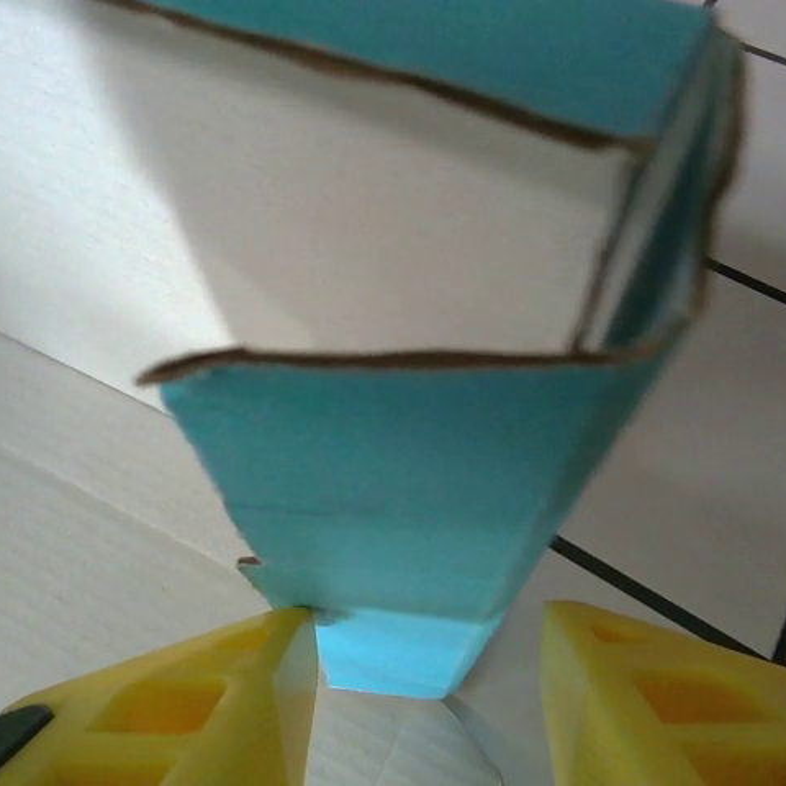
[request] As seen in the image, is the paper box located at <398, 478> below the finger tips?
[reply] No.
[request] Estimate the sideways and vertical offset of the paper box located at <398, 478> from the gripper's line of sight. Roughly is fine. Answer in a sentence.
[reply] Move the gripper 0 cm left and 4 cm up.
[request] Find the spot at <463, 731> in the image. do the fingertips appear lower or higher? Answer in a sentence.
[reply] In the image, the fingertips appear higher than the spot at <463, 731>.
